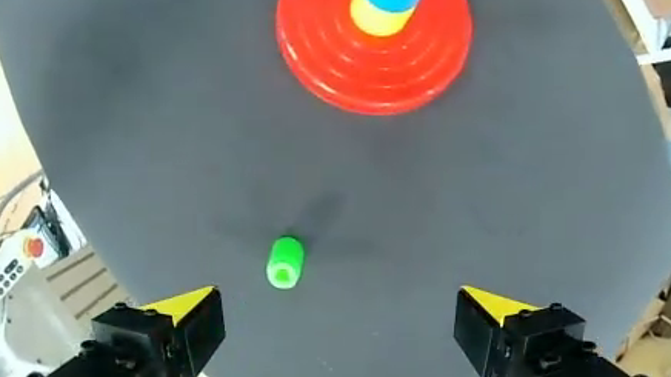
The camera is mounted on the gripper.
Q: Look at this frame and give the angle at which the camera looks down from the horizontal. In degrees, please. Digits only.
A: 82
